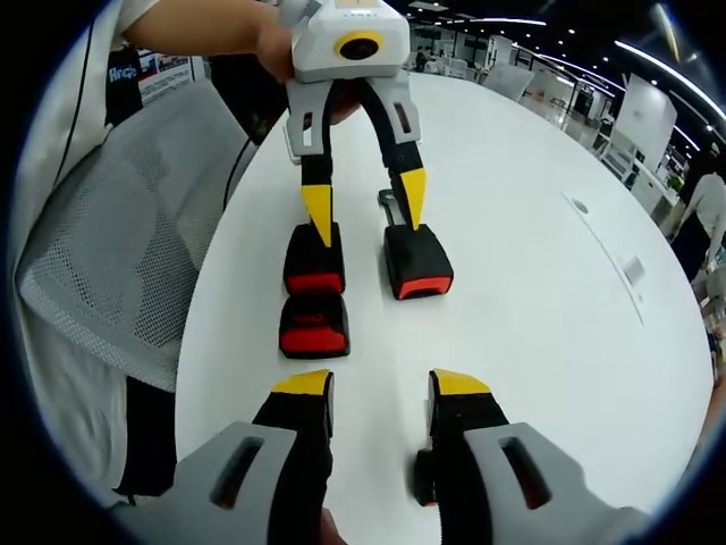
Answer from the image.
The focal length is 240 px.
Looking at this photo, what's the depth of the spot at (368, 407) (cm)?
15.4 cm, roughly.
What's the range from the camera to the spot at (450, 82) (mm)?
Approximately 1061 mm.
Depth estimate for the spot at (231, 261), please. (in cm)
That's 23.0 cm.
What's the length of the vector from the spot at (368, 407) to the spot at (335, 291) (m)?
Around 0.094 m, point to point.
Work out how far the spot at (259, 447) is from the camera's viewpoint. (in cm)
It's 5.5 cm away.
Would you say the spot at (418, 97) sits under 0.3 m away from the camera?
No
